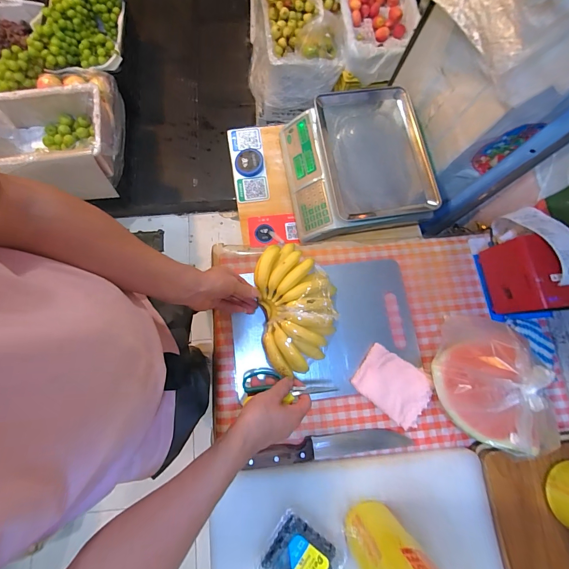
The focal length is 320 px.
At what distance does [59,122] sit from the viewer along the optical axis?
108.3 cm

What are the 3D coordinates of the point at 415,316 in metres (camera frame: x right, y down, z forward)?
(0.249, 0.055, 0.646)

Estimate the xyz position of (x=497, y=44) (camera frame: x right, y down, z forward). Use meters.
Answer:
(0.292, -0.335, 0.432)

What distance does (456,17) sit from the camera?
513mm

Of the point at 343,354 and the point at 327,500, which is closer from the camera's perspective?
the point at 327,500

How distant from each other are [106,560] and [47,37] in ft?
5.634

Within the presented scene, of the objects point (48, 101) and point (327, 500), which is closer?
point (327, 500)

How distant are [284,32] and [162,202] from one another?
0.872m

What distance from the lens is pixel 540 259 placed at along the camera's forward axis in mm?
554

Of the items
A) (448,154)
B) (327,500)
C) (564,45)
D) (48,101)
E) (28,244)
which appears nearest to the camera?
(28,244)

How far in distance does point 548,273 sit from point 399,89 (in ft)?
1.750

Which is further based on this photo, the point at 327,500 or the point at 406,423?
the point at 406,423

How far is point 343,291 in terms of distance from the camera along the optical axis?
638 millimetres

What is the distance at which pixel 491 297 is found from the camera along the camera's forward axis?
641mm

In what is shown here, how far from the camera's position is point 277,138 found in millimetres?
863

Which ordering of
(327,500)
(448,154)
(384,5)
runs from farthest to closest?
(384,5) → (448,154) → (327,500)

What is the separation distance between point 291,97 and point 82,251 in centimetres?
113.9

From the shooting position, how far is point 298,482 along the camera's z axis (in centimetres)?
54.3

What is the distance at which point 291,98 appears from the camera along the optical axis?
121.0 centimetres

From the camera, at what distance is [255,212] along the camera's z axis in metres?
0.833

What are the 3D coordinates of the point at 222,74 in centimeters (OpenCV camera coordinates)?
(-36.1, -121.5, 169.0)

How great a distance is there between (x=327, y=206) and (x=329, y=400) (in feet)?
1.390

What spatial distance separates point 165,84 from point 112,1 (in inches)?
16.02
